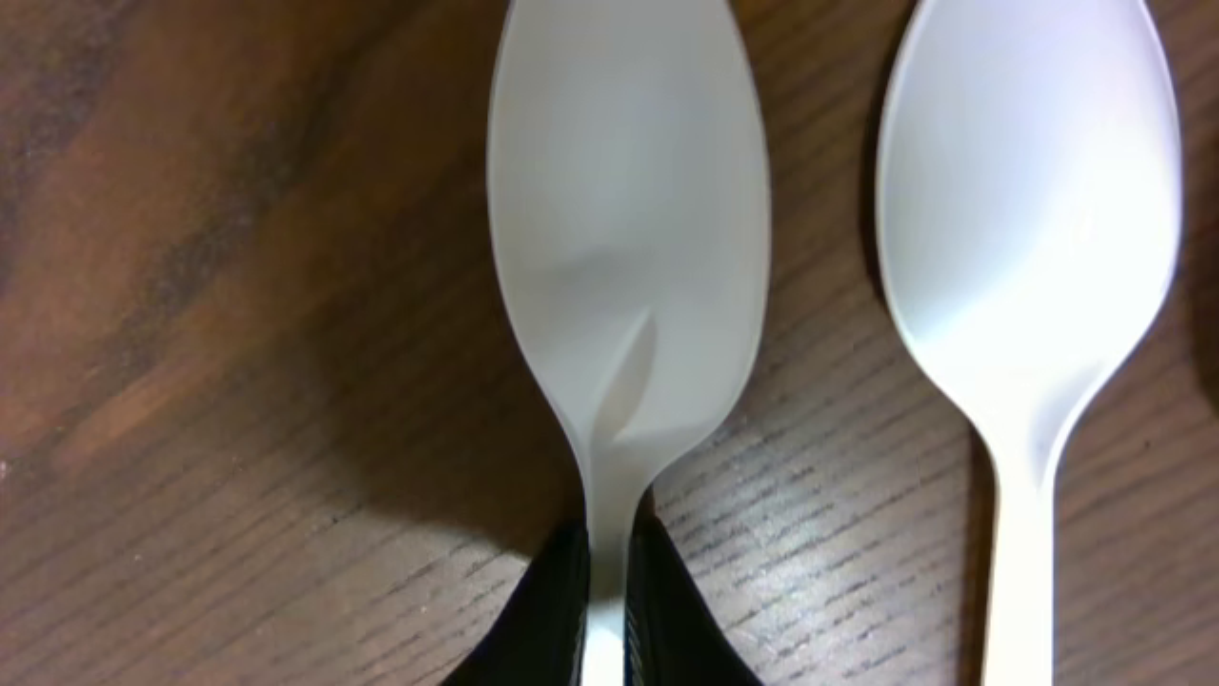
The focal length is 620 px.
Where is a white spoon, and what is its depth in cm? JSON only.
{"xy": [629, 187], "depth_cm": 7.9}
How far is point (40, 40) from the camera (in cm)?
7.6
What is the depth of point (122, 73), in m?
0.077
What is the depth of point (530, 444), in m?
0.091
